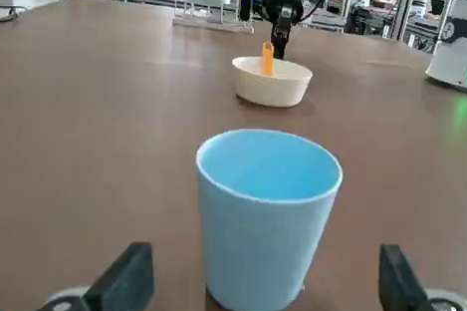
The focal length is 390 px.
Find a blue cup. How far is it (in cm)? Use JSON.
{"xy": [268, 182], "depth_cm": 24.2}
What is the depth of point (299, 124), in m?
0.504
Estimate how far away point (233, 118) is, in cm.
48.5
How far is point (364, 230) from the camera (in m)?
0.306
